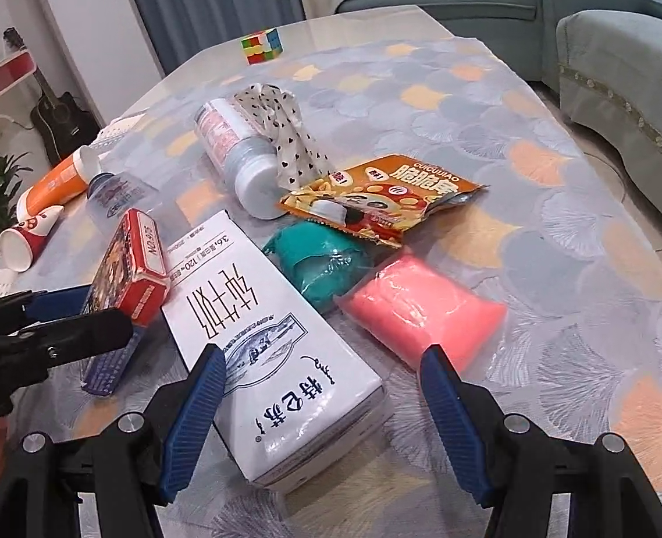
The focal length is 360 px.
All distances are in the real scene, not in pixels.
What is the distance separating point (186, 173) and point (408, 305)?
0.872ft

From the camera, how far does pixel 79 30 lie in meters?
1.248

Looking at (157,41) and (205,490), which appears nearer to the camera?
(205,490)

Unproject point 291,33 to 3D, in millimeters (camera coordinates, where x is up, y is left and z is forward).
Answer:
(593, 99, 761)

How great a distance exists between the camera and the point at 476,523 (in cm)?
9.7

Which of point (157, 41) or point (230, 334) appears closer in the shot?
point (230, 334)

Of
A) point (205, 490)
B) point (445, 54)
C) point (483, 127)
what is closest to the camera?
point (205, 490)

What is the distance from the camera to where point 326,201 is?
0.610ft

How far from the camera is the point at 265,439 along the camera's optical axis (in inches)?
4.03

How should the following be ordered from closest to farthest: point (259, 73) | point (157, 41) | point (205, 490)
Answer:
1. point (205, 490)
2. point (259, 73)
3. point (157, 41)

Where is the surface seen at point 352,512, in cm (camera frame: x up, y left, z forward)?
(-9.0, -0.8, 11.0)

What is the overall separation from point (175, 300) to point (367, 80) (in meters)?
0.345

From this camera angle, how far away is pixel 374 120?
0.993 feet

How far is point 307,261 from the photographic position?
0.167 metres

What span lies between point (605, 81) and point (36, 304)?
1.167 metres

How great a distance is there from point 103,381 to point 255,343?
0.102m

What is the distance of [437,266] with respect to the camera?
0.180 meters

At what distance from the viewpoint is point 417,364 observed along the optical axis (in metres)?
0.132

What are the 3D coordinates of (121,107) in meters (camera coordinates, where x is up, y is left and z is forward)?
(0.933, 1.209, 1.667)

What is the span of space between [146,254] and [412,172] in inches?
6.52

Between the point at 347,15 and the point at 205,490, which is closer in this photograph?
the point at 205,490

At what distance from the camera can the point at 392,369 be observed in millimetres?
148

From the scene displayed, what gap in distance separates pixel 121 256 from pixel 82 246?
0.186m
